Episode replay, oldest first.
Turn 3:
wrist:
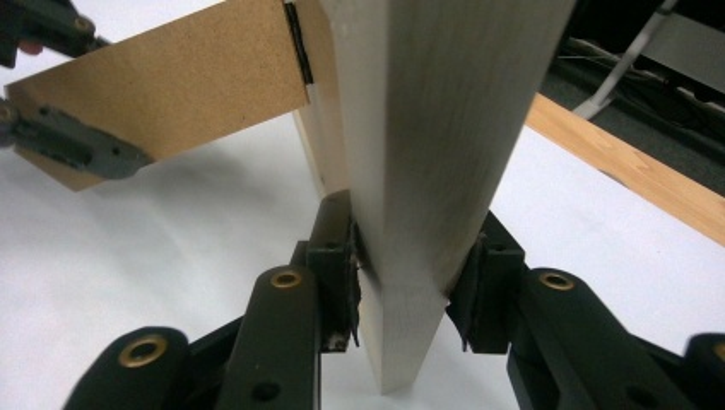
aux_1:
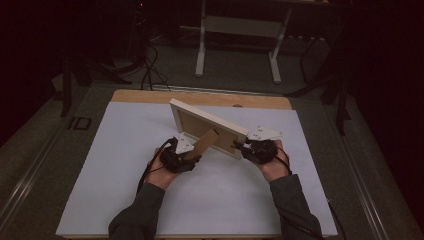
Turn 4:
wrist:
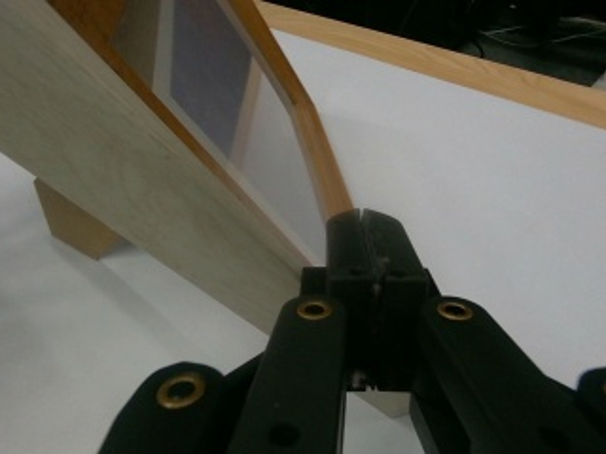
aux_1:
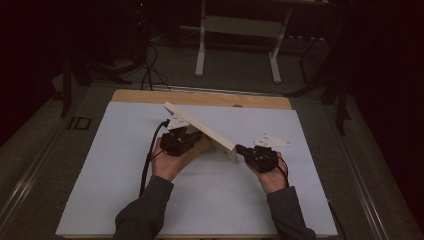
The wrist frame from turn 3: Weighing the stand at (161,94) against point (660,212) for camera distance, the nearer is the stand at (161,94).
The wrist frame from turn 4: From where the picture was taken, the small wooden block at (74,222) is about 26.3 cm away.
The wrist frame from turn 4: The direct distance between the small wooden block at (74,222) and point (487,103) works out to 32.6 cm.
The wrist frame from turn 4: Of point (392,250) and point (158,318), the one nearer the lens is point (392,250).
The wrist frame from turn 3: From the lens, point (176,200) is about 24.1 cm away.
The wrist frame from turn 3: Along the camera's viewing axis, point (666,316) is 23.1 cm out.
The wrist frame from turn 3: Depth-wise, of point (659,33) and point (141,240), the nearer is point (141,240).
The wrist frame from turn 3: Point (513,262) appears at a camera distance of 7.6 cm.
